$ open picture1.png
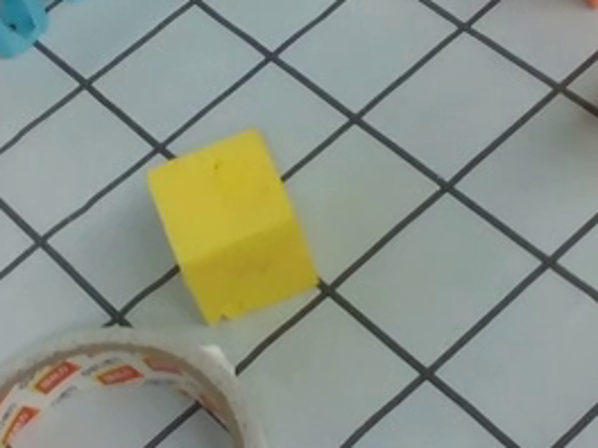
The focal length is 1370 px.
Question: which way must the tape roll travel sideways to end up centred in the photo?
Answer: right

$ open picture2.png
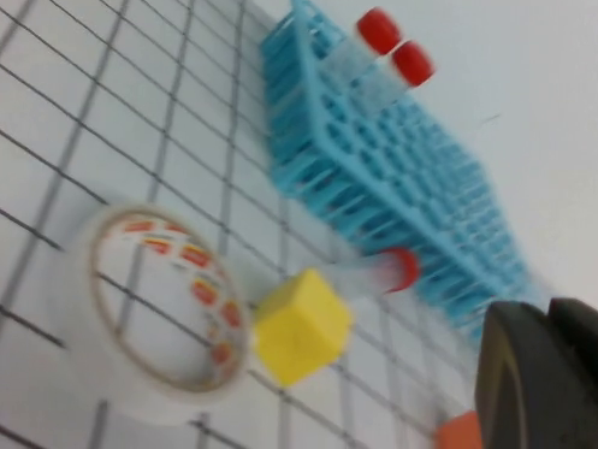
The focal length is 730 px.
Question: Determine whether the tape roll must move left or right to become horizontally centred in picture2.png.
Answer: right

